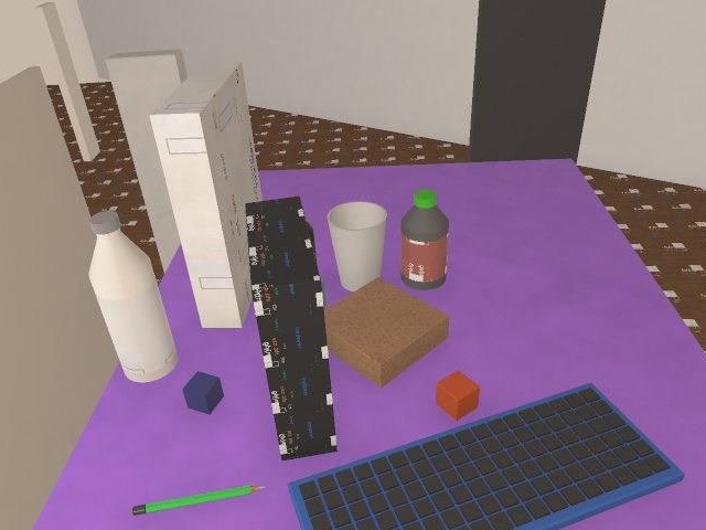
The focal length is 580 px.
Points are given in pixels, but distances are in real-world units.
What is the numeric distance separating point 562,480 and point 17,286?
0.958m

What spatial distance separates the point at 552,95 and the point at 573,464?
79.05 inches

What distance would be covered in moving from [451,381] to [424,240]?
222 mm

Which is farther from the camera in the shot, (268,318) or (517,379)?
(517,379)

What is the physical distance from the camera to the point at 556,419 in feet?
2.042

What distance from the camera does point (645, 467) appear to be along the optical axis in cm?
57.0

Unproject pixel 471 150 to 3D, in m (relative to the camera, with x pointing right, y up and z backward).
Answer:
(0.492, 0.475, -2.445)

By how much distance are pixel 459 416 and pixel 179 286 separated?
0.473 m

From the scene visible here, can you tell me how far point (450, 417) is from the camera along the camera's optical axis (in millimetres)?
650

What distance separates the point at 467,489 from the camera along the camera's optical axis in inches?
21.88

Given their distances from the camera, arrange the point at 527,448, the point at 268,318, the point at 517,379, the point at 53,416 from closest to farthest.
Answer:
the point at 268,318 < the point at 527,448 < the point at 517,379 < the point at 53,416

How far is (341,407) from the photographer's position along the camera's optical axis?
66.8 centimetres

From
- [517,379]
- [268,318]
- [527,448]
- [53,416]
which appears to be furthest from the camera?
[53,416]

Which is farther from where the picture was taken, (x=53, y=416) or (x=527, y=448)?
(x=53, y=416)

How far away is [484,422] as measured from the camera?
2.053 feet

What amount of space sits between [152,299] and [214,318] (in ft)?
0.423

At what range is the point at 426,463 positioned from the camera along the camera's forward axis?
58.2 cm

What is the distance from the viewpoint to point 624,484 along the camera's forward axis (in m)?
0.557

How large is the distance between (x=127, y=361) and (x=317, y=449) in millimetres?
265

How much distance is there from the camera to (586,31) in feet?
7.129

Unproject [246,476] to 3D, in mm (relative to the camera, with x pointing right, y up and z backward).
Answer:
(-111, -219, -595)

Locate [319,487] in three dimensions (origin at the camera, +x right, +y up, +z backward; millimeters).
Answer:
(-33, -218, -566)
